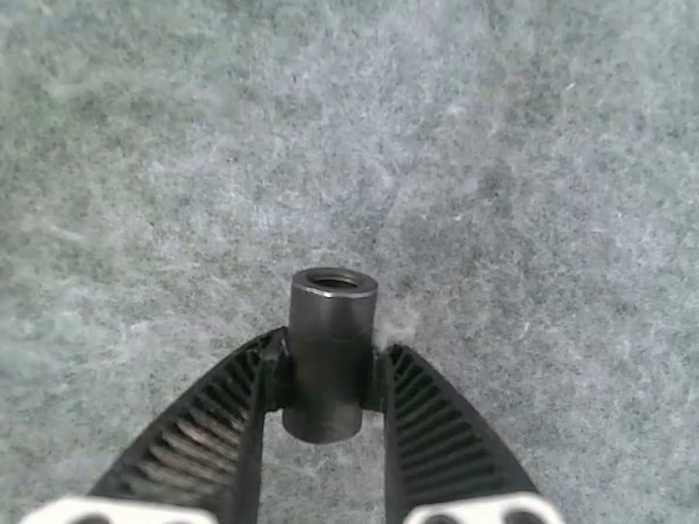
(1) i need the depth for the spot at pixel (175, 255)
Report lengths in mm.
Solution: About 140mm.
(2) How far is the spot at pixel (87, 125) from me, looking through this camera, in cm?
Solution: About 13.8cm.
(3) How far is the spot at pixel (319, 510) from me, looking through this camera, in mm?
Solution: About 145mm.
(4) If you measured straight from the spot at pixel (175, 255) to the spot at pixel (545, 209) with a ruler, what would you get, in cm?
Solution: About 10.4cm.
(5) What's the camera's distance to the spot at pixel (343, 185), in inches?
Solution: About 5.7in.
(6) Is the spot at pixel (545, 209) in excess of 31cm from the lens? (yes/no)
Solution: No.
